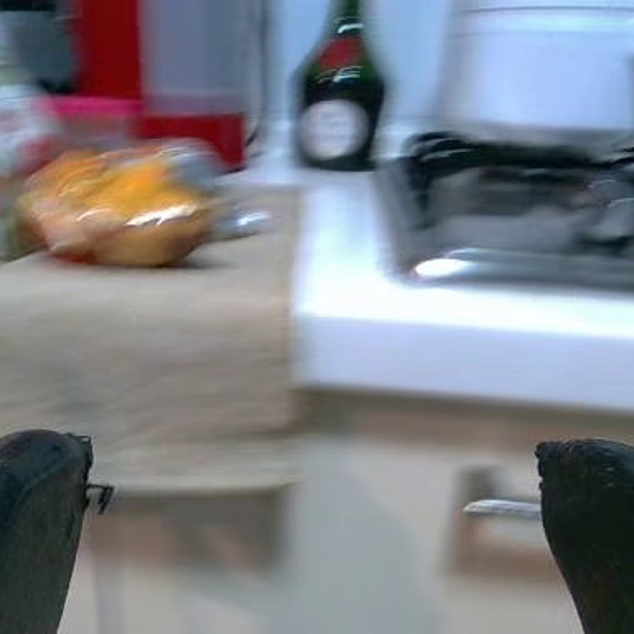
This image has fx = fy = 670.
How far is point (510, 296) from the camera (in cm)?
31.0
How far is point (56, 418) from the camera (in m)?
0.314
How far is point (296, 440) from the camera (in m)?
0.304
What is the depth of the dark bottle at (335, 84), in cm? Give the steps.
Real size ≈ 8.8 cm
Opposite edges: (297, 84), (385, 86)
Size in pixels = √((385 − 297)² + (86 − 84)²) = 88 px
Distance from the camera = focal length × real size ÷ size in pixels = 670 × 8.8 ÷ 88 = 67.0 cm
